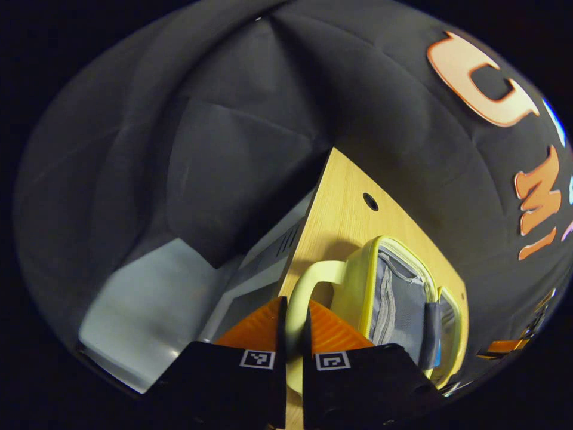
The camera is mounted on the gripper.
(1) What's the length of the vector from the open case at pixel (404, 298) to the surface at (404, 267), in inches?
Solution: about 2.5 inches
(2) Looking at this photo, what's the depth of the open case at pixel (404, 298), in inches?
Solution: about 8.6 inches
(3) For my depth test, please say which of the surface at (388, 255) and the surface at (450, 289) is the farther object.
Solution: the surface at (450, 289)
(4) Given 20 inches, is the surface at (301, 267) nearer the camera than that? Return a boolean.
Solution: true
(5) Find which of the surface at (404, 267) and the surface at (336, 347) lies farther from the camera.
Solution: the surface at (404, 267)
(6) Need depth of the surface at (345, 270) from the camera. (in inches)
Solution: about 7.3 inches
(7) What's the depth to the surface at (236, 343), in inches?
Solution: about 3.0 inches
